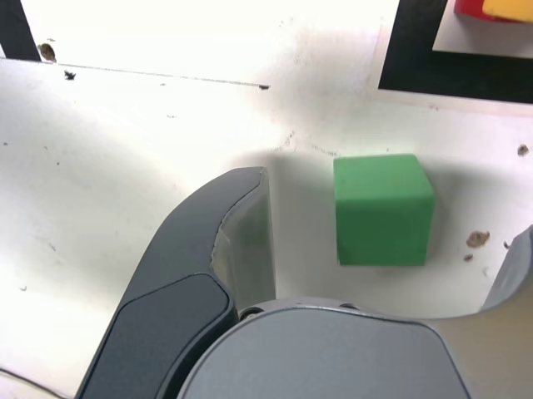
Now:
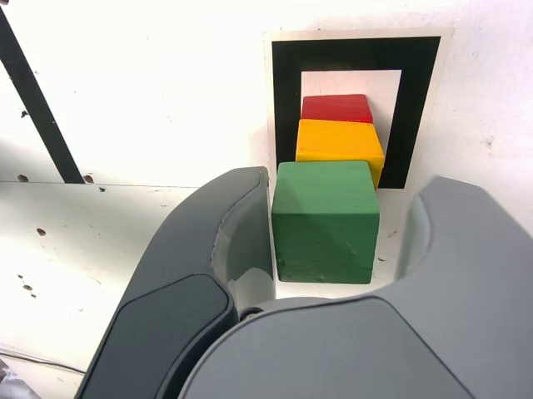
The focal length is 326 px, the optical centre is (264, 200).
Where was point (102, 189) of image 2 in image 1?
[70, 76]
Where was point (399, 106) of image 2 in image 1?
out of view
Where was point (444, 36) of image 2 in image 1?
out of view
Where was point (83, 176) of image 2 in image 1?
[39, 46]
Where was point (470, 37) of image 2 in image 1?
out of view
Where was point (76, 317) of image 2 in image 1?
[16, 300]
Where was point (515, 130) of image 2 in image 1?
out of view
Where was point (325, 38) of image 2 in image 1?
out of view
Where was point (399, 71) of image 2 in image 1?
out of view
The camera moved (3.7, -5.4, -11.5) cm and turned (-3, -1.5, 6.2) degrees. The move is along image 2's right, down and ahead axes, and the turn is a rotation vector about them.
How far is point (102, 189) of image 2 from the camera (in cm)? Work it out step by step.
Match in image 1: (70, 76)
Lens distortion: small
Corrected for the turn = (70, 76) rotated by (3, 1.5, -6.2) degrees = (65, 80)
Disparity in y = 80 - 189 = -109 px
Pixels from centre = 80 - 200 = -120 px
Depth = (focal length * move down - pixels from centre * move ahead) / disparity = (326 * (-5.4) - (-120) * (-11.5)) / (-109) = (-1760.4 - 1380) / (-109) = -3140.4 / (-109) = 28.8 cm
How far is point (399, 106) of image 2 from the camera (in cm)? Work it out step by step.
Match in image 1: out of view, so can't triangulate
Estimated depth: about 21.1 cm
